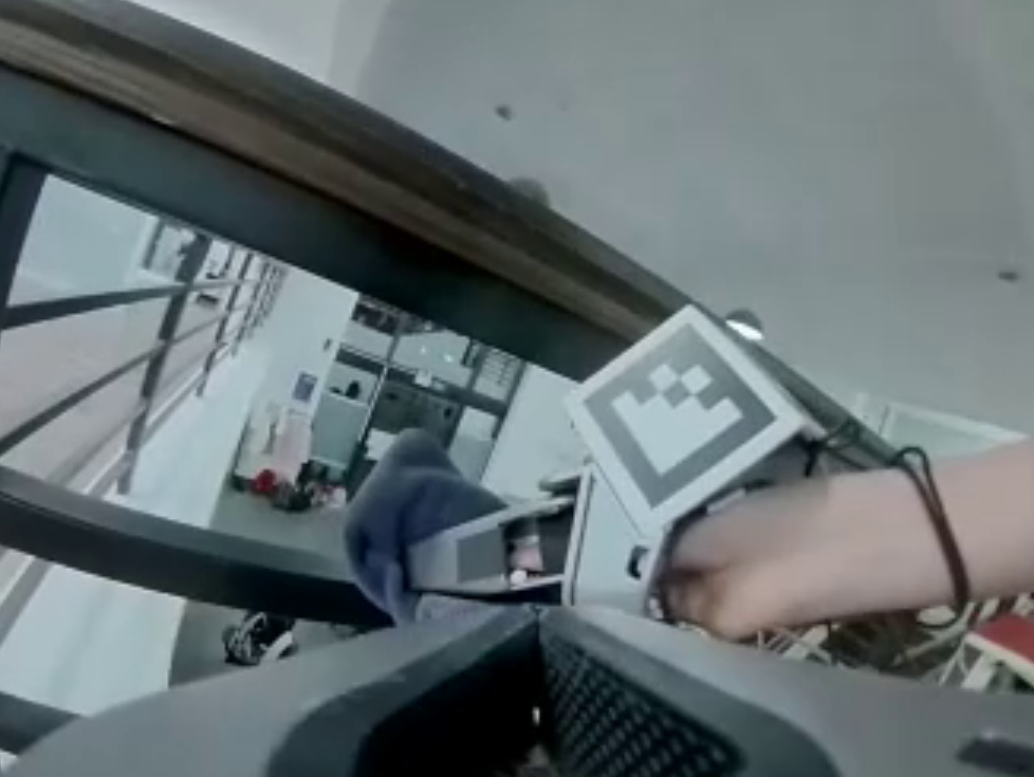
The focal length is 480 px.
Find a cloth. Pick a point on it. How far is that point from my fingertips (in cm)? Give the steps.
Where the fingertips would meet: at (566, 587), depth ≈ 11.0 cm
Cloth: at (413, 496), depth ≈ 23.9 cm
Forward = object depth − fingertip depth = 23.9 − 11.0 = 12.9 cm
Right of the fingertips ≈ -7.0 cm
Down from the fingertips ≈ 1.4 cm
Distance = √(forward² + right² + down²) = √(12.9² + (-7.0)² + 1.4²) = 14.7 cm
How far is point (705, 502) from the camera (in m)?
0.163
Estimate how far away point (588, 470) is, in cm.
18.7
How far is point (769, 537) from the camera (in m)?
0.170
